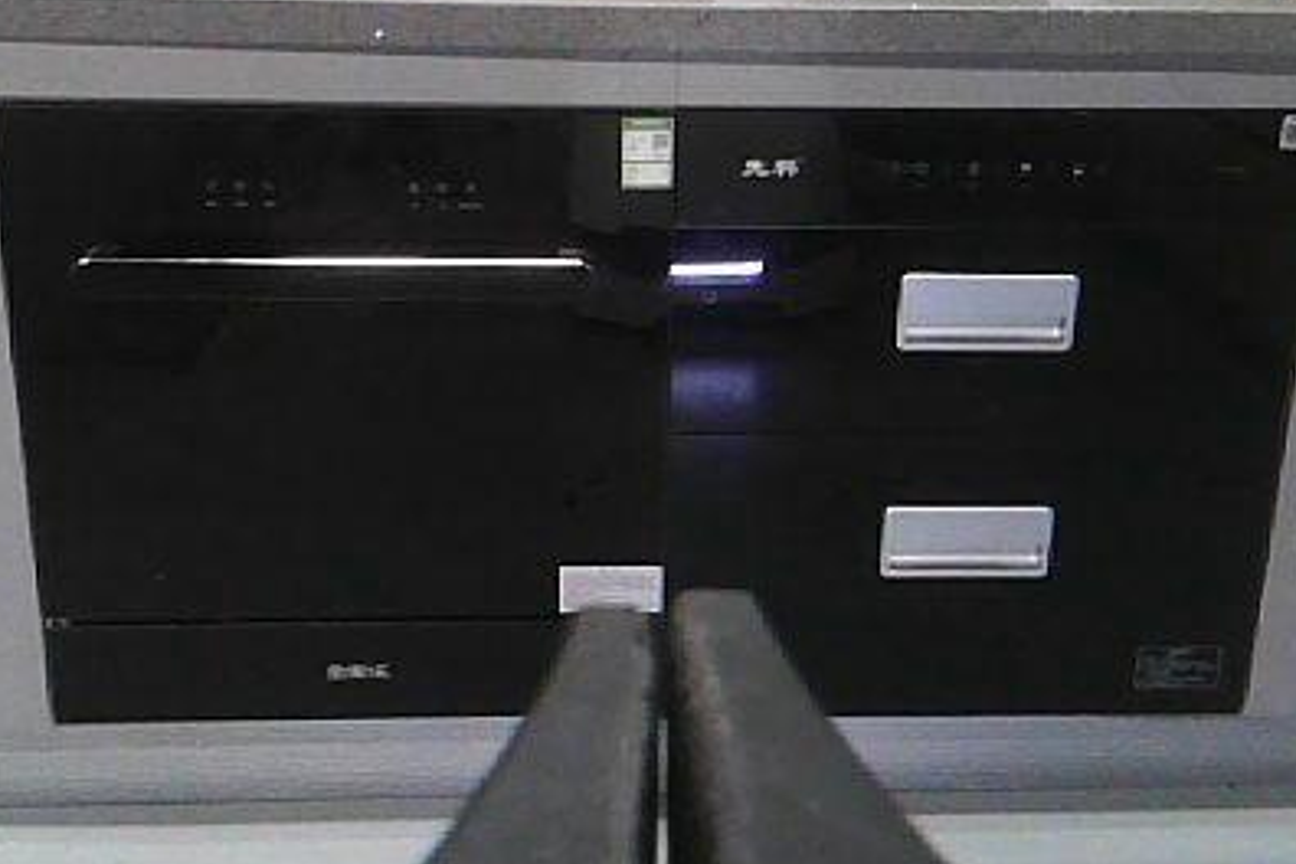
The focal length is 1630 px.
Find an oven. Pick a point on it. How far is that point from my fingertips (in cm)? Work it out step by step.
Where the fingertips would meet: at (649, 709), depth ≈ 12.0 cm
Oven: at (342, 351), depth ≈ 144.4 cm
Ahead = object depth − fingertip depth = 144.4 − 12.0 = 132.4 cm
Right of the fingertips ≈ -27.0 cm
Down from the fingertips ≈ 1.3 cm
Straight-line distance = √(ahead² + right² + down²) = √(132.4² + (-27.0)² + 1.3²) = 135.1 cm
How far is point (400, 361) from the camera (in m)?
1.451
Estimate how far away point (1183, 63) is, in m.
1.400
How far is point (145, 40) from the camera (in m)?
1.353
